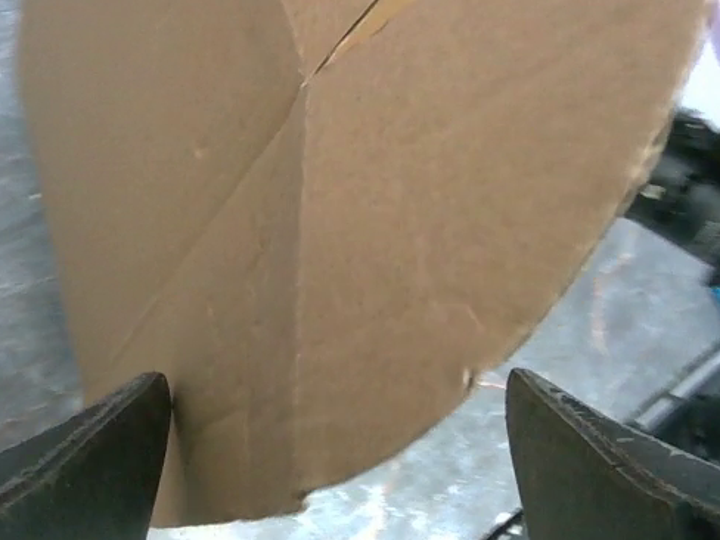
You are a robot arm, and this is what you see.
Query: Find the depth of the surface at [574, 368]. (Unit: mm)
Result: 509
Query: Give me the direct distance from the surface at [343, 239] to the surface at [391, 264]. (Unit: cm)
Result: 1.2
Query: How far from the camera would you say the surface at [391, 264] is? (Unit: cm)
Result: 11.0
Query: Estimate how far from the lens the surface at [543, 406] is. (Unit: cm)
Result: 12.1
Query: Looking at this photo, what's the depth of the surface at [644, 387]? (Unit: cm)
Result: 54.7
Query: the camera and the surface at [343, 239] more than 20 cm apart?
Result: no
